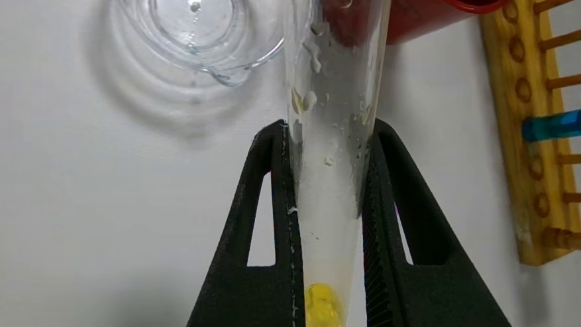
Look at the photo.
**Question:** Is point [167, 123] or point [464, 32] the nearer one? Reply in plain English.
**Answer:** Comparing how far point [167, 123] and point [464, 32] are from the camera, the nearer is point [167, 123].

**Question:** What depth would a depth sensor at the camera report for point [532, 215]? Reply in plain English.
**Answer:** Point [532, 215] is at a depth of 0.32m.

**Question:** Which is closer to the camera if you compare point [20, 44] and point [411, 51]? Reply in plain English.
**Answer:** Point [20, 44] and point [411, 51] differ in depth, and the closer of them is point [20, 44].

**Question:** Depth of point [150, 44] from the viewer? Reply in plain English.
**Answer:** Along the camera's viewing axis, point [150, 44] is 0.21m out.

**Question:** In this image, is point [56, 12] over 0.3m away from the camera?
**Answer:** No

